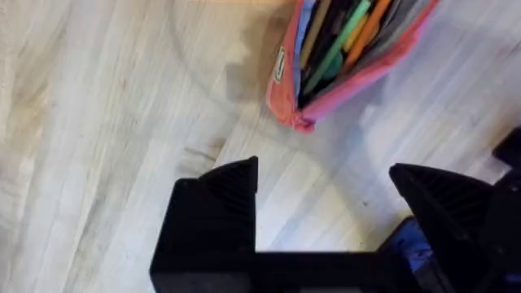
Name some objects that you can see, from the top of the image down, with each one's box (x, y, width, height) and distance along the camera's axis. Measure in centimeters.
pink pencil case: [266, 0, 174, 133]; 32.3 cm
orange pen: [339, 0, 52, 75]; 30.4 cm
green pen: [304, 0, 67, 94]; 29.2 cm
brown pencil: [300, 0, 31, 68]; 29.9 cm

